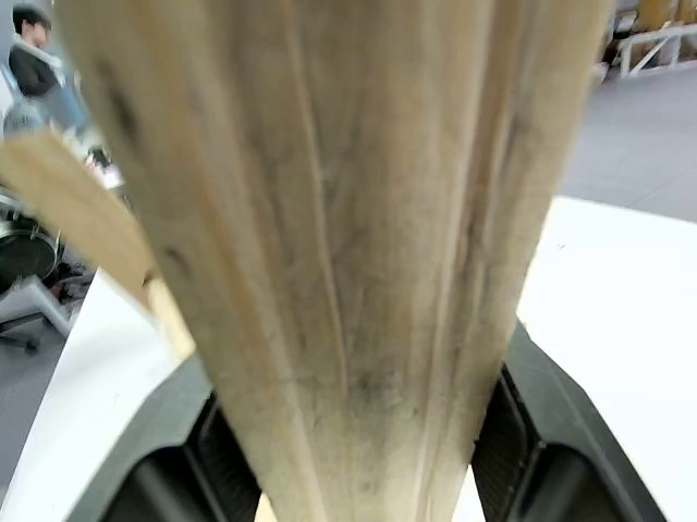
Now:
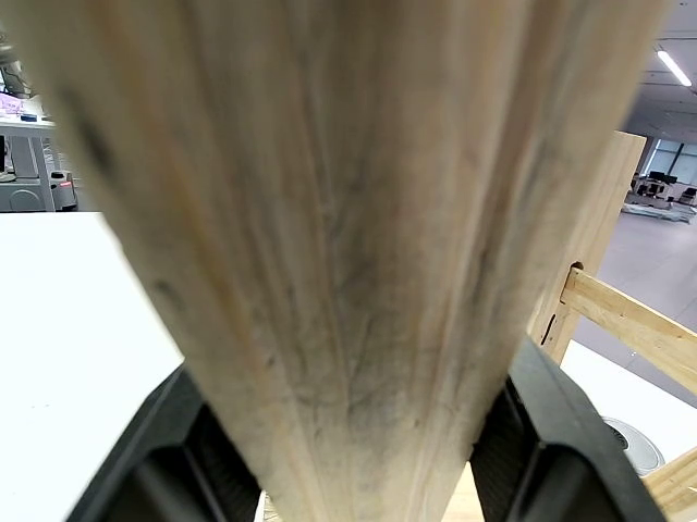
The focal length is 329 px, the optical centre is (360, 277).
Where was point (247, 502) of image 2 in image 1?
on the gripper
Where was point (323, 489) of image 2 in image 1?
moved
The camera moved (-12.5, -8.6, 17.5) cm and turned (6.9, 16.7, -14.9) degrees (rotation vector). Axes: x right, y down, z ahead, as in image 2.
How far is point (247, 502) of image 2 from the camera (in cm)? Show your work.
Same point in image 1: it moves with the camera, so can't triangulate
Estimated depth: about 7.0 cm
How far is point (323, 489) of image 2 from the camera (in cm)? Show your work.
Same point in image 1: it moved, so can't triangulate
Estimated depth: about 7.1 cm
